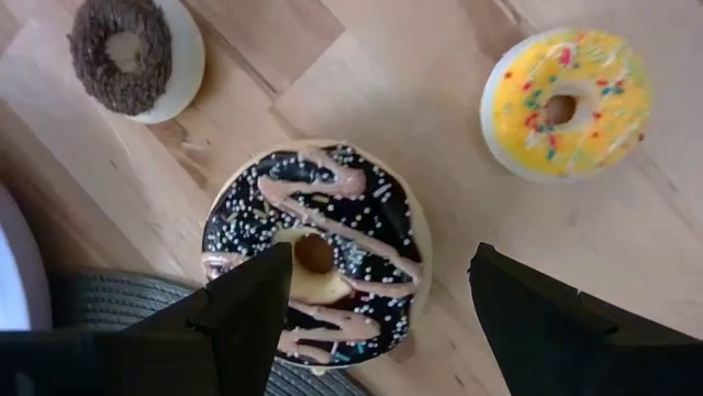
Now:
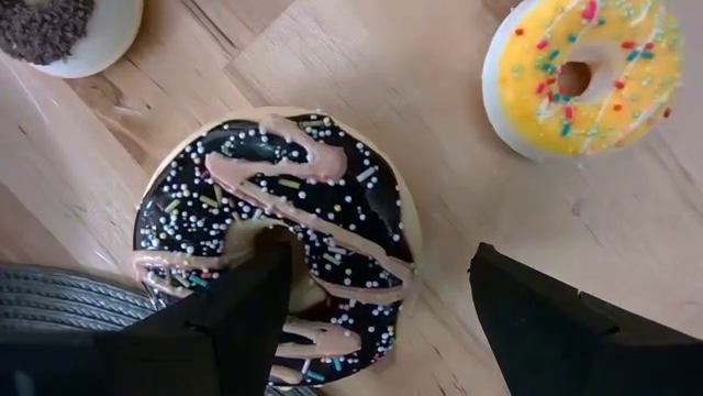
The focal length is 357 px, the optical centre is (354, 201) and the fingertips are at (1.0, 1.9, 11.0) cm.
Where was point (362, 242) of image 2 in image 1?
[379, 245]
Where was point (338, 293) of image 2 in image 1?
[361, 287]
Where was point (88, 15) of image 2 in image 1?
[167, 79]
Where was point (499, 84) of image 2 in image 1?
[493, 117]
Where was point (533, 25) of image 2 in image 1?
[519, 70]
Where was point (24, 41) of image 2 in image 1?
[122, 100]
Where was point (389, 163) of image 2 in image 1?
[401, 181]
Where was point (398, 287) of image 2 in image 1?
[409, 283]
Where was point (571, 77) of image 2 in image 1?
[559, 107]
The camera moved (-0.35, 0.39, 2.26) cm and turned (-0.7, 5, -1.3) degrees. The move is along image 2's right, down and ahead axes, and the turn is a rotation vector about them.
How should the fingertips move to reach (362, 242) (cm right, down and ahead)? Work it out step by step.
Same point in image 1: (379, 245)
Lens distortion: small, but there's too little parallax to triangulate reliably
Depth by eye ≈ 8.9 cm
Right of the camera = (x - centre x) × depth / focal length = (362 - 354) × 8.9 / 357 = 0.2 cm
Down from the camera = (y - centre y) × depth / focal length = (242 - 201) × 8.9 / 357 = 1.0 cm
From the fingertips = (right, down, depth) - fingertips = (0.2, 1.0, 8.9) - (1.0, 1.9, 11.0) = (-0.8, -0.9, -2.1) cm
Would closing now pinch that exact spot? maybe
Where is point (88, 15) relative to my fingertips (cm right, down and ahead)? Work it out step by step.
Same point in image 1: (167, 79)
Lens distortion: small
Corrected for the turn = (167, 79) rotated by (0.7, -5, 1.3) degrees = (127, 63)
Parallax in y = 63 - 15 = 48 px
Pixels from centre = 63 - 201 = -138 px
Depth = (focal length × move down - pixels from centre × move ahead) / parallax = (357 × 0.39 - (-138) × 2.26) / 48 = (139.23 - (-311.88)) / 48 = 451.11 / 48 = 9.4 cm
Right of the camera = (x - centre x) × depth / focal length = (88 - 354) × 9.4 / 357 = -7.0 cm
Down from the camera = (y - centre y) × depth / focal length = (15 - 201) × 9.4 / 357 = -4.9 cm
From the fingertips = (right, down, depth) - fingertips = (-7.0, -4.9, 9.4) - (1.0, 1.9, 11.0) = (-8.0, -6.8, -1.6) cm
Would closing now pinch that exact spot? no
